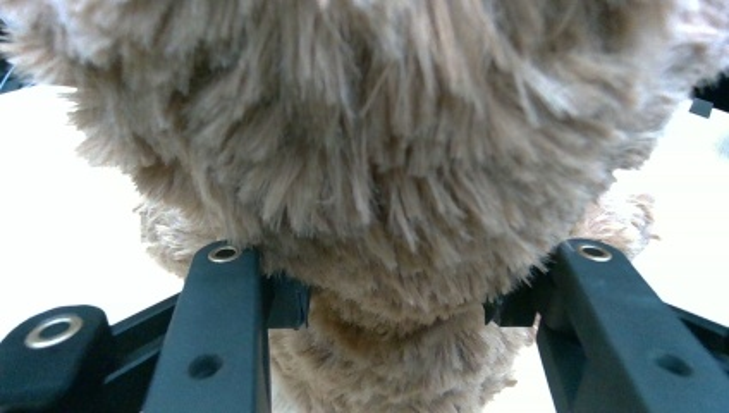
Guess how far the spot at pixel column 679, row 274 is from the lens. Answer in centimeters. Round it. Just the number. 28
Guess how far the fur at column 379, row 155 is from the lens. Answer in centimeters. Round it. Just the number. 6
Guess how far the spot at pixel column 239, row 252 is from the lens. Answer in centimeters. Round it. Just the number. 8
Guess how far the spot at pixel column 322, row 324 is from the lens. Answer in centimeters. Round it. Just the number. 9
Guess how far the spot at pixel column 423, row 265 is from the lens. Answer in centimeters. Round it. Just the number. 7
